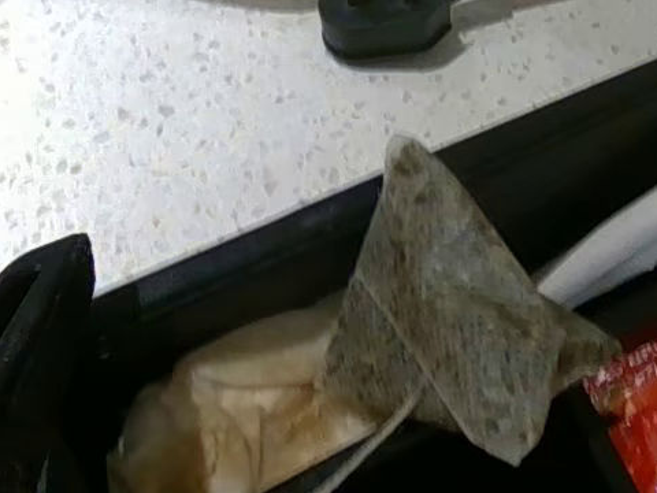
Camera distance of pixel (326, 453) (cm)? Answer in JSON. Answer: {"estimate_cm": 14.3}
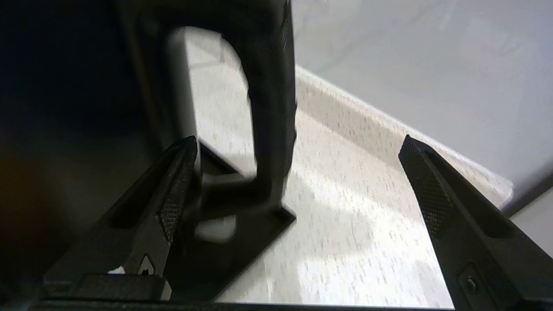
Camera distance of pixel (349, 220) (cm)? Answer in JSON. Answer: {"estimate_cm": 24.5}
